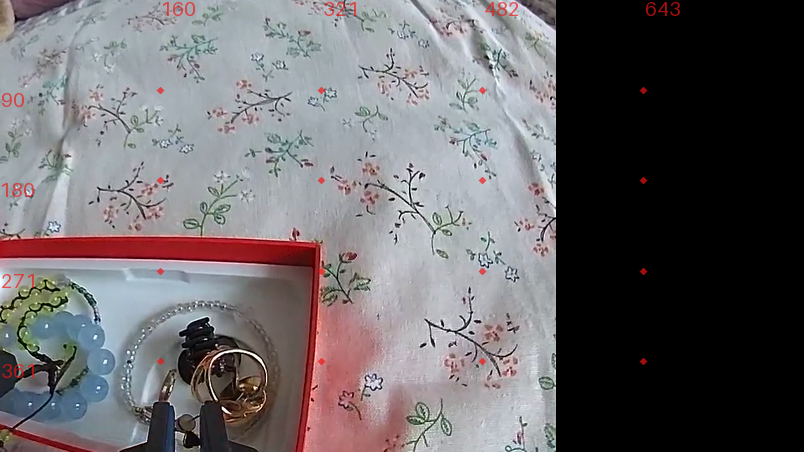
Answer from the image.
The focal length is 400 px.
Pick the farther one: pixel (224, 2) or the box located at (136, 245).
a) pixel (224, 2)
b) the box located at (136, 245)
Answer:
a) pixel (224, 2)
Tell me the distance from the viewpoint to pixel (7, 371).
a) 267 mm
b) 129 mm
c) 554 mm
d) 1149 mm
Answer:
b) 129 mm
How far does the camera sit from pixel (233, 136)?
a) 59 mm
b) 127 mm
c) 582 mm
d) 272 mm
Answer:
d) 272 mm
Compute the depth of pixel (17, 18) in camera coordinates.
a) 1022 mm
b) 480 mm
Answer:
b) 480 mm
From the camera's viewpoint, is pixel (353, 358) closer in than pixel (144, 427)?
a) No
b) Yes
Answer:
a) No
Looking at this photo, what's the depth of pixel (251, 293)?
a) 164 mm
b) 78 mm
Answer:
a) 164 mm
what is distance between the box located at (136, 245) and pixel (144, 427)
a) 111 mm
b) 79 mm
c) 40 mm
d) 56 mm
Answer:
b) 79 mm
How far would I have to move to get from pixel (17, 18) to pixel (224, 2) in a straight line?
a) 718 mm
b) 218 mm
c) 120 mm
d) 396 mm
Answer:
d) 396 mm
